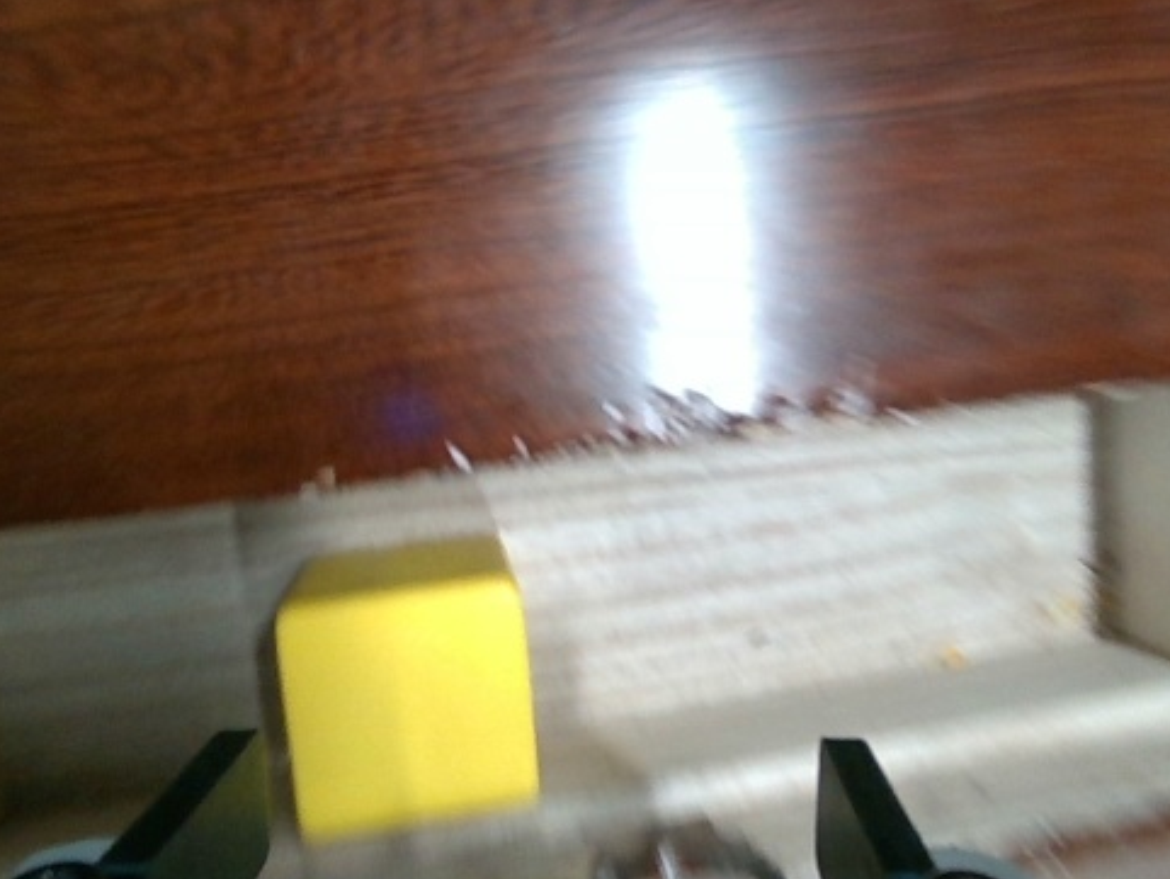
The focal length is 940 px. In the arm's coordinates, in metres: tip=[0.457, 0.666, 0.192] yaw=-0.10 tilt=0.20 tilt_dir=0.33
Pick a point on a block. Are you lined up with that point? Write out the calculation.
Block: pixel (404, 664)
Spot straight below the gripper: (529, 696)
Gap right in the image ~ -0.026 m
Gap up in the image ~ 0.008 m
Image right, in the arm's axes = (cos(yaw), sin(yaw)) = (cos(-0.10), sin(-0.10)) = (0.995, -0.100)
Image up, in the arm's axes = (-sin(yaw), cos(yaw)) = (0.100, 0.995)
Move = gap right * image right + gap up * image up = -0.026 * (0.995, -0.100) + 0.008 * (0.100, 0.995) = (-0.025, 0.011) m
Target = tip + move = (0.457, 0.666) + (-0.025, 0.011) = (0.432, 0.677) m
Distance to move = sqrt((-0.025)**2 + 0.011**2) = 0.027 m
Lined up (within 0.02 m)? 0.027 >= 0.02, so no
